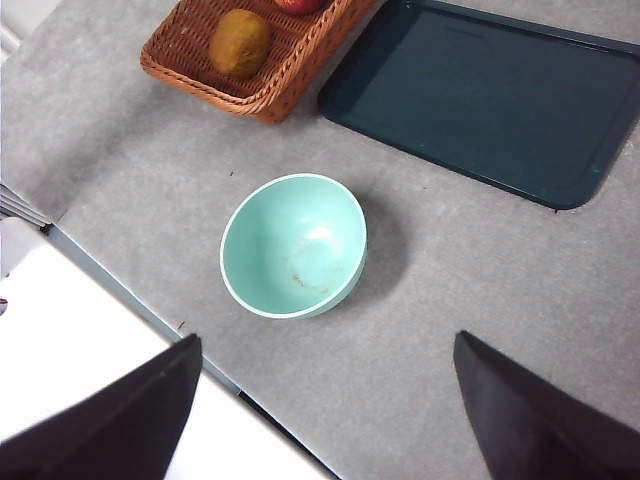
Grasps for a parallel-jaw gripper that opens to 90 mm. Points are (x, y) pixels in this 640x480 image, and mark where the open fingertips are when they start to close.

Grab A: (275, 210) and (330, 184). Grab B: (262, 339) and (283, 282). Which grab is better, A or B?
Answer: B

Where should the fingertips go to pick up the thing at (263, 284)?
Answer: [[219, 245], [280, 254]]

